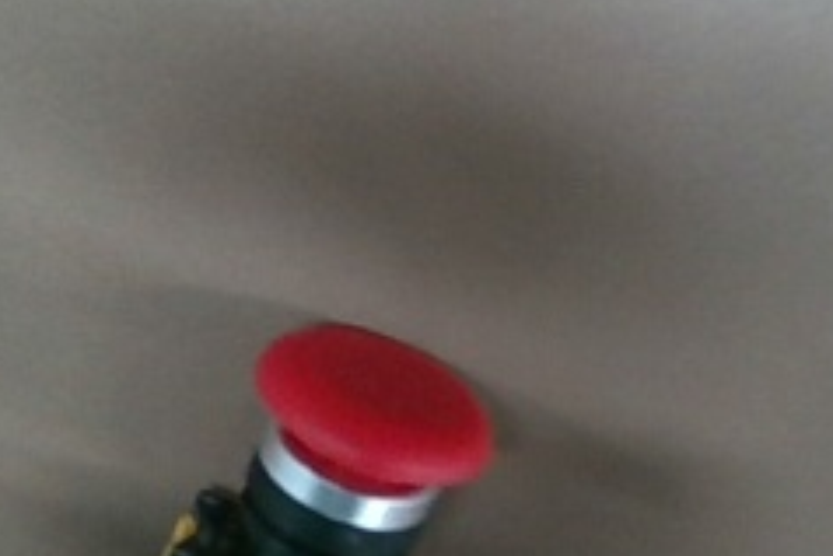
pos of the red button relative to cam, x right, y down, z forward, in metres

(-0.008, 0.024, 0.209)

